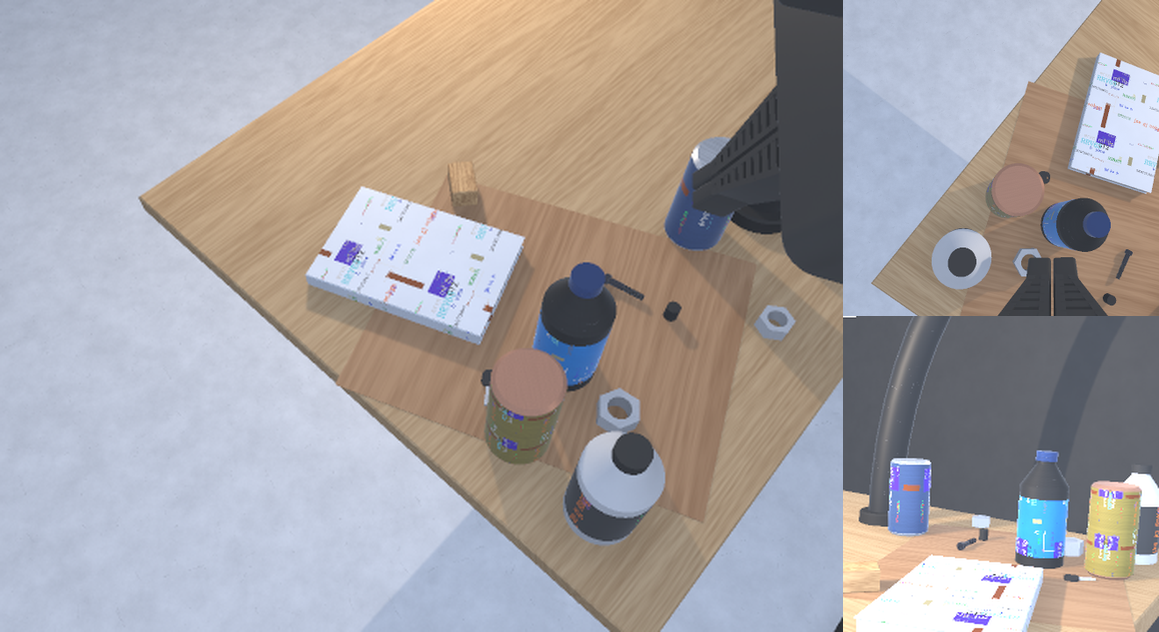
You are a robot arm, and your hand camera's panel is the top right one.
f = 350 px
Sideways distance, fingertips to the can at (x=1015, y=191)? left by 4.3 cm
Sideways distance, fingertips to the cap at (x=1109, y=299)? right by 9.0 cm
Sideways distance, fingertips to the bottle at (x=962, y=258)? left by 9.6 cm
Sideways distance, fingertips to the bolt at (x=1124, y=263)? right by 11.7 cm
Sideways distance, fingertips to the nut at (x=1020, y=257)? left by 4.6 cm
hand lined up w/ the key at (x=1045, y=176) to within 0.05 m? no
